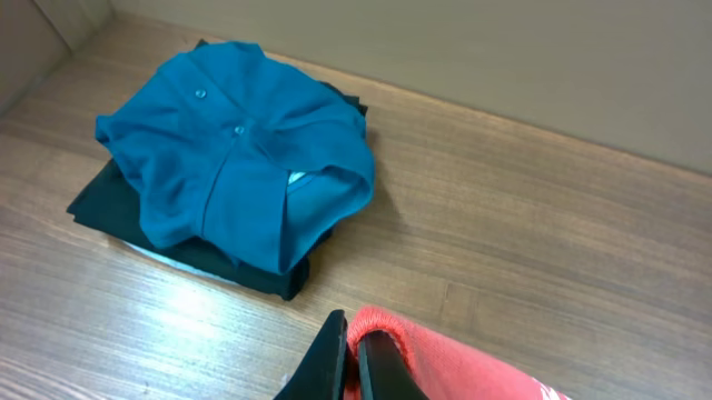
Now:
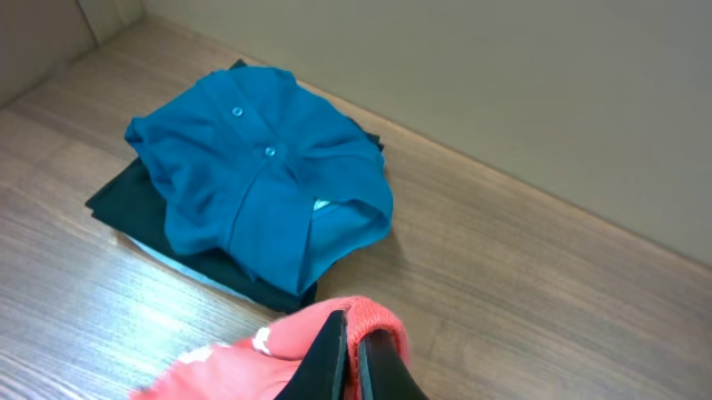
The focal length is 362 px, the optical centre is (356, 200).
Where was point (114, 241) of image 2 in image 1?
[105, 243]
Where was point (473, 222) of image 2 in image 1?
[477, 175]
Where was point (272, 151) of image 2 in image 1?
[241, 129]
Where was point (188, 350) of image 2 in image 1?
[189, 342]
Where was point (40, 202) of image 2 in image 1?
[32, 215]
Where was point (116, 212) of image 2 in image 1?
[95, 214]
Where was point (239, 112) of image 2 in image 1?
[202, 94]
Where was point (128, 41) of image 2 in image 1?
[101, 43]
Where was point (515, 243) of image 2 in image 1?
[527, 192]
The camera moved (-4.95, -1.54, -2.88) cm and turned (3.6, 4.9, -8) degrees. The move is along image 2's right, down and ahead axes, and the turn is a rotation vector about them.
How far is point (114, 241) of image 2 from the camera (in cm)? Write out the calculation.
In image 1: (105, 243)
Lens distortion: small
Without the rotation = (105, 243) rotated by (-3.6, -4.9, 8) degrees = (49, 229)
Parallax in x = 49 - 114 = -65 px
Pixels from centre = 49 - 356 = -307 px
Depth = (focal length * move right - pixels from centre * move ahead) / parallax = (362 * (-4.95) - (-307) * (-2.88)) / (-65) = (-1791.9 - 884.16) / (-65) = -2676.06 / (-65) = 41.2 cm
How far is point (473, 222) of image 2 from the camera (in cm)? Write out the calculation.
In image 1: (477, 175)
Lens distortion: small
Without the rotation = (477, 175) rotated by (-3.6, -4.9, 8) degrees = (444, 213)
Parallax in x = 444 - 473 = -29 px
Pixels from centre = 444 - 356 = 88 px
Depth = (focal length * move right - pixels from centre * move ahead) / parallax = (362 * (-4.95) - 88 * (-2.88)) / (-29) = (-1791.9 - (-253.44)) / (-29) = -1538.46 / (-29) = 53.1 cm
